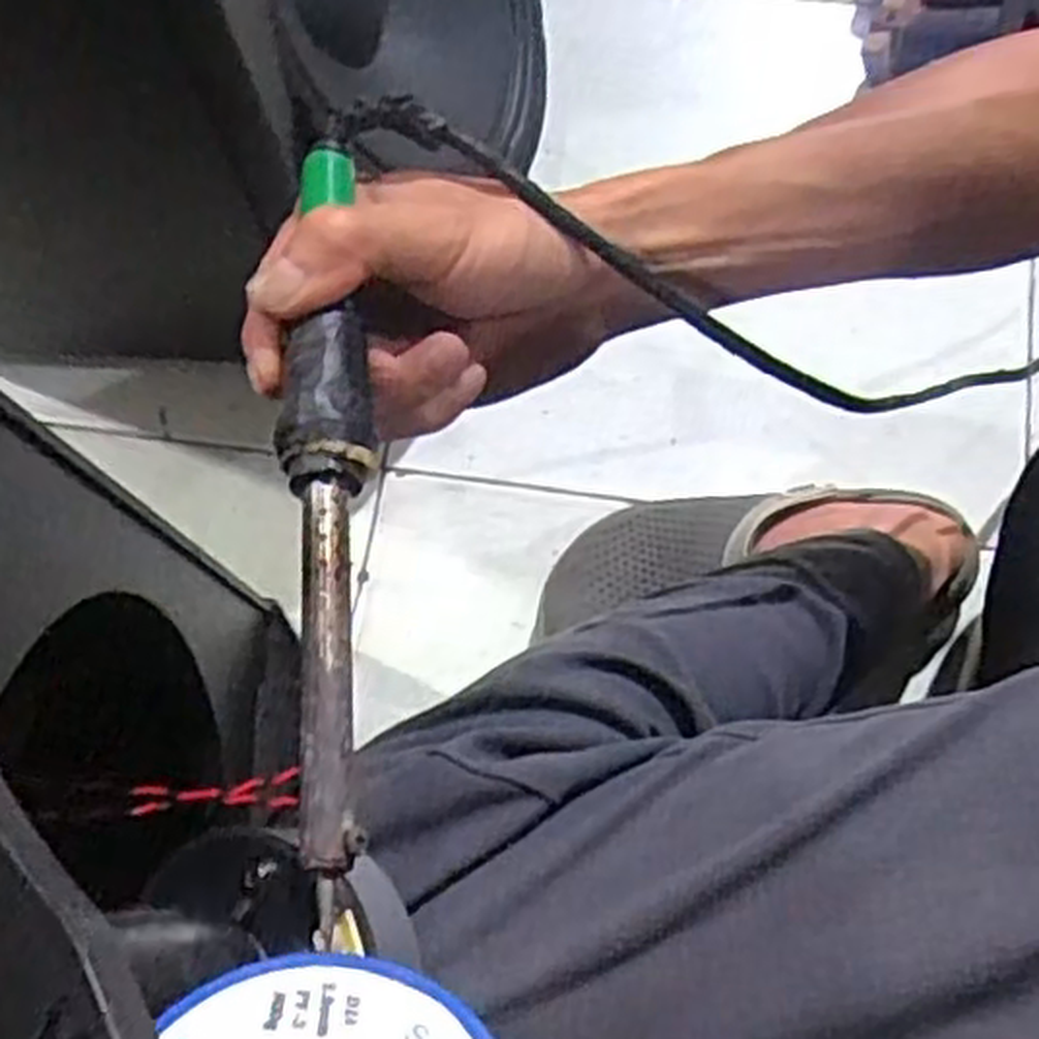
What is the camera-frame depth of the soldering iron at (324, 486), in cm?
27.8
